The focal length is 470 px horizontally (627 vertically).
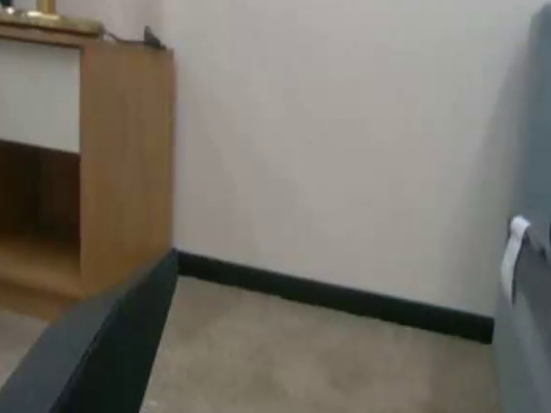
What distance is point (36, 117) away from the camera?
93.5 cm

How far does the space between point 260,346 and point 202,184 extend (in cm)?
38.4

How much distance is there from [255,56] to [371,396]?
25.36 inches

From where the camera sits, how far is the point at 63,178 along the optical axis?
4.278 feet

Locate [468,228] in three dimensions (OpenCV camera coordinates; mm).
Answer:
(444, 38, 1029)

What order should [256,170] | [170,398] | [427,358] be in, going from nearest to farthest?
[170,398] < [427,358] < [256,170]

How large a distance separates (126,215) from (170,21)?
1.261ft

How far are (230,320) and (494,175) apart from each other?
0.64 m

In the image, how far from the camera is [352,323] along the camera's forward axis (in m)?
1.09

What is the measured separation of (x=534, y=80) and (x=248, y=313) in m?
0.72

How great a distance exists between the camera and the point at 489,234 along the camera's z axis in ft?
3.33

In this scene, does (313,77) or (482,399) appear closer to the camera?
(482,399)

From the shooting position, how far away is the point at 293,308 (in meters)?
1.14

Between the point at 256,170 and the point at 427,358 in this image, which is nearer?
the point at 427,358

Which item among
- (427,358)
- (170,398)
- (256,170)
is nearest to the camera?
(170,398)

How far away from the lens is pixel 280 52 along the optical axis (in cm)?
111.2

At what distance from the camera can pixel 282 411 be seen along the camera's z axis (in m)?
0.81

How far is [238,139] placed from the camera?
46.26 inches

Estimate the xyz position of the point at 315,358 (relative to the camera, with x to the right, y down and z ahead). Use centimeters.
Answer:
(8.5, 23.3, 95.5)

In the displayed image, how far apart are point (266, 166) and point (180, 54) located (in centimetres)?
30.1

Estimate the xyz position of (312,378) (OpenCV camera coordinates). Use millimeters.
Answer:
(72, 246, 895)

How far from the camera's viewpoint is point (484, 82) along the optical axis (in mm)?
974

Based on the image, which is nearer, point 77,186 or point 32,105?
point 32,105
